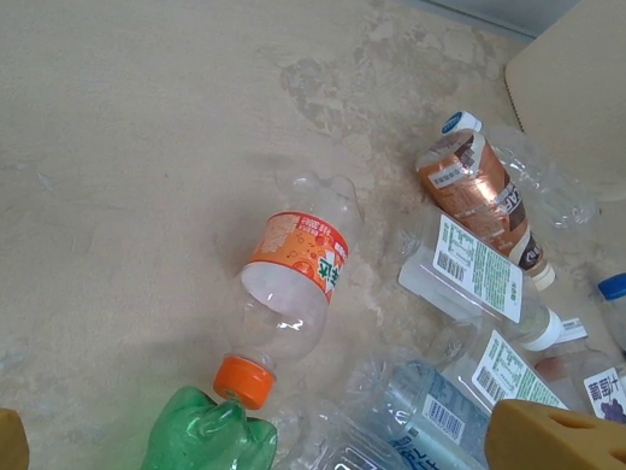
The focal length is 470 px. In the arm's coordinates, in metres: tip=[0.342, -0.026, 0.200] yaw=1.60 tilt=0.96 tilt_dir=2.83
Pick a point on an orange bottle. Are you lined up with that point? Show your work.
Orange bottle: at (291, 282)
Going straight down, the gripper lands at: (98, 446)
Error right in the picture ≈ 0.088 m
Error up in the picture ≈ 0.088 m
Picture right, in the arm's axes = (cos(yaw), sin(yaw)) = (cos(1.60), sin(1.60)) = (-0.029, 1.000)
Picture up, in the arm's axes = (-sin(yaw), cos(yaw)) = (-1.000, -0.029)
Move = error right × picture right + error up × picture up = 0.088 × (-0.029, 1.000) + 0.088 × (-1.000, -0.029) = (-0.091, 0.085) m
New position = tip + move = (0.342, -0.026) + (-0.091, 0.085) = (0.251, 0.059) m
Distance to move = √((-0.091)² + 0.085²) = 0.125 m
Lined up (within 0.02 m)? 0.125 ≥ 0.02, so no
